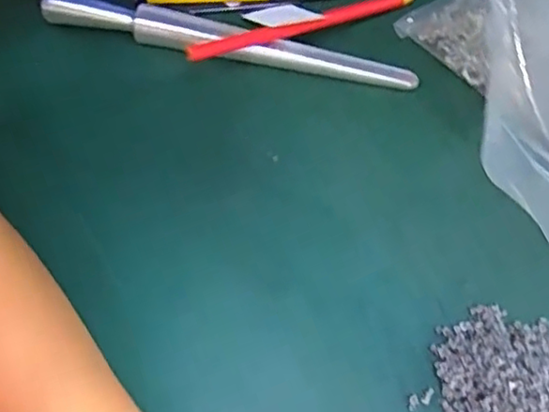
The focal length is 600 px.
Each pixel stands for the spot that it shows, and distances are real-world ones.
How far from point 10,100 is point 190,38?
4.70 inches

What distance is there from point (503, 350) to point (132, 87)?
27.3 cm

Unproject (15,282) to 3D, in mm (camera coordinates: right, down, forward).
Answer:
(-124, 37, 281)

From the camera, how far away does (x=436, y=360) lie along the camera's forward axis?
339 mm

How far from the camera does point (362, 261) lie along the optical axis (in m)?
0.366

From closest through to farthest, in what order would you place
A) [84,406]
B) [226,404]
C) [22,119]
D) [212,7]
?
1. [84,406]
2. [226,404]
3. [22,119]
4. [212,7]

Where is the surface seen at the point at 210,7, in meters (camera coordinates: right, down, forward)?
(-0.043, -0.134, 0.408)

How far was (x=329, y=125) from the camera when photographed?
390 millimetres

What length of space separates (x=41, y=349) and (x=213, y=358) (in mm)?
101

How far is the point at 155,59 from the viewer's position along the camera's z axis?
15.49 inches

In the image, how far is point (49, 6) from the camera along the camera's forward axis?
384 millimetres

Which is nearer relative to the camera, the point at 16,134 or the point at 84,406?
the point at 84,406

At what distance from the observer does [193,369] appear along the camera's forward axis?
0.333 metres

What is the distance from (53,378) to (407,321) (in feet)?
0.646

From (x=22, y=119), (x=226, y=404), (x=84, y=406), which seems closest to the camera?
(x=84, y=406)

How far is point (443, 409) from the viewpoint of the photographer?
330mm

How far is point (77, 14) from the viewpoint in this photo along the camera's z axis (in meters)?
0.390

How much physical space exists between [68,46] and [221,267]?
0.590 feet

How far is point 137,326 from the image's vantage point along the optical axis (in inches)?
13.28

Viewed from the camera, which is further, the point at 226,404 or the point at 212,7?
the point at 212,7

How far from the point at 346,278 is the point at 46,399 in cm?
18.1

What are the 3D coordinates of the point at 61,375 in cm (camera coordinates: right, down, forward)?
(-9.8, 7.8, 27.0)
